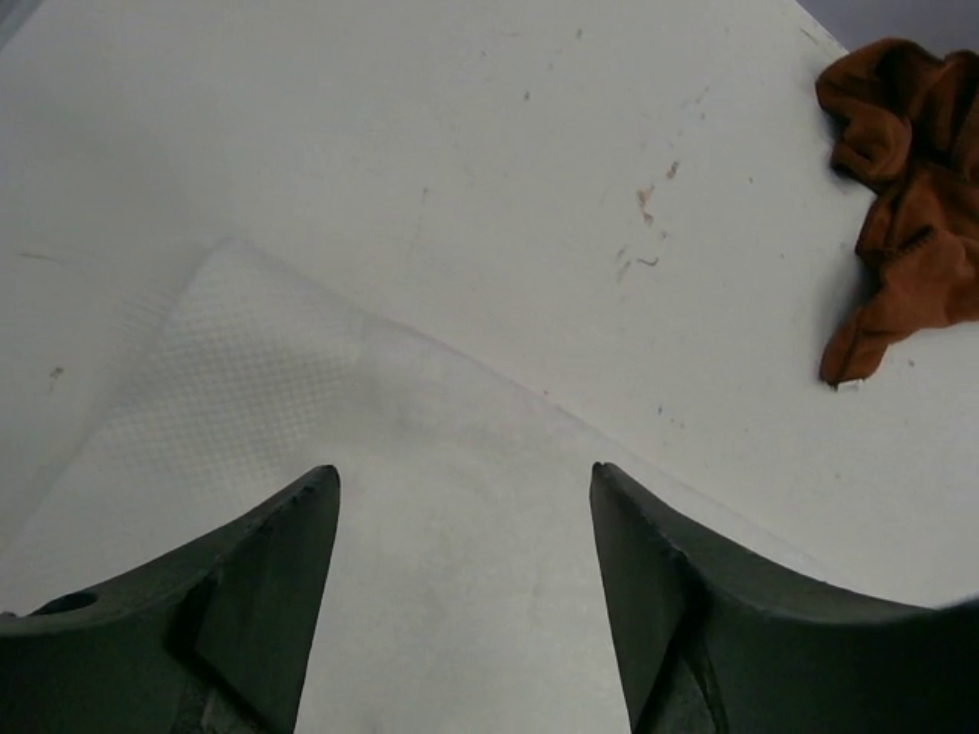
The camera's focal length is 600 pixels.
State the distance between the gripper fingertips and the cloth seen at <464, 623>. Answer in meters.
0.174
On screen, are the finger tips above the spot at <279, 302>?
no
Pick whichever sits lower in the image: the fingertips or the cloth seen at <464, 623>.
the cloth seen at <464, 623>
